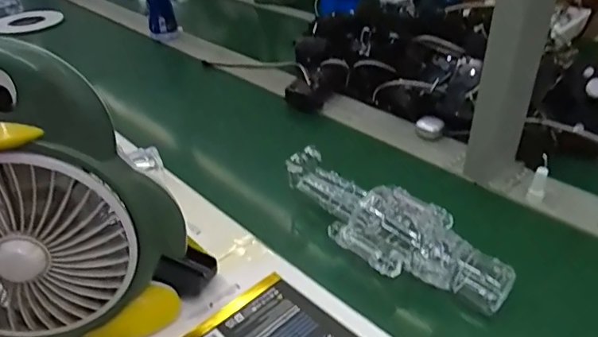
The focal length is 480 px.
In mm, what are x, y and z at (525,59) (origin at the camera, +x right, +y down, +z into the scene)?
(281, -136, 597)

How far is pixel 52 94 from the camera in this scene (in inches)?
16.68

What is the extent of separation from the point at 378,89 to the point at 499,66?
12.23 inches

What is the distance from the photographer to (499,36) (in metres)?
0.576

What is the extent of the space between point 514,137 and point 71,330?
60.4cm

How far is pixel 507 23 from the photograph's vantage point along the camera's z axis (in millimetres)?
564

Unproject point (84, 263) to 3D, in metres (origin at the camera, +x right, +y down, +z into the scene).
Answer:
(-0.189, 0.084, 0.423)

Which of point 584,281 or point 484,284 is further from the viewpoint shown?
point 584,281

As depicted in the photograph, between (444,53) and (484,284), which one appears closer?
(484,284)

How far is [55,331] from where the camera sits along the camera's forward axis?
1.475ft

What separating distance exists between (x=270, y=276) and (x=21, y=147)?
287 mm

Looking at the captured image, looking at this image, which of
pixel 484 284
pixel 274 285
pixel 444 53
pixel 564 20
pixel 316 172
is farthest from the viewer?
pixel 564 20

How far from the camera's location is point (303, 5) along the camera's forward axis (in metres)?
1.438

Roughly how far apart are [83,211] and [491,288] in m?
0.390

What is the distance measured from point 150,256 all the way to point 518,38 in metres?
0.481

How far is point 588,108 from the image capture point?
73.8 centimetres

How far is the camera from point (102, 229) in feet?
1.366

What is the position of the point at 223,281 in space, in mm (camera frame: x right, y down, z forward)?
(-85, 126, 536)

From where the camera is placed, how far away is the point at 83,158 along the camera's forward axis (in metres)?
0.389

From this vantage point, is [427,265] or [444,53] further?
[444,53]

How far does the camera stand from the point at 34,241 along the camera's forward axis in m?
0.396

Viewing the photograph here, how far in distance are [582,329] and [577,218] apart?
0.141 metres

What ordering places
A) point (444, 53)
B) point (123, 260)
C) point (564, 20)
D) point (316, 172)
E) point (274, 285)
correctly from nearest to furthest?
point (123, 260) < point (274, 285) < point (316, 172) < point (444, 53) < point (564, 20)
